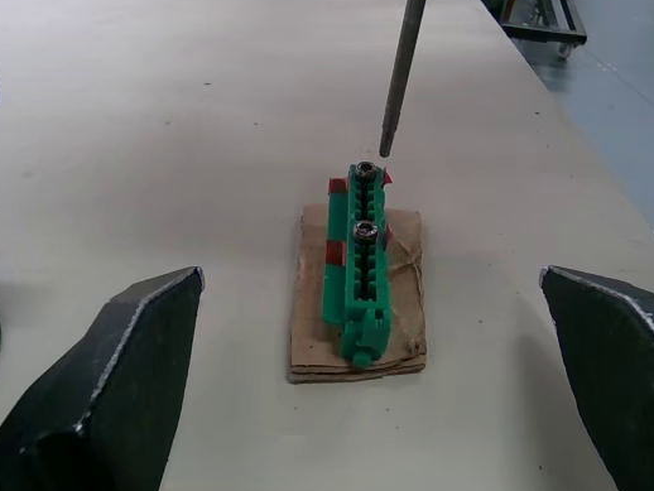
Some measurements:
From the viewpoint of this photo, the spot at (359, 312) is 9.1 cm away.
Comparing the spot at (453, 277) with the spot at (426, 423), the nearer to the camera is the spot at (426, 423).
The small green screw holder at (360, 259) sits 10.0 cm from the camera.
The spot at (25, 321) lies at roughly 10.8 cm from the camera.
A straight line from the small green screw holder at (360, 259) to the spot at (479, 388) would be 3.4 cm long.
The spot at (479, 388) lies at roughly 9.7 cm from the camera.
Along the optical axis, the spot at (278, 216) is offset behind the spot at (338, 482) by 4.9 cm.
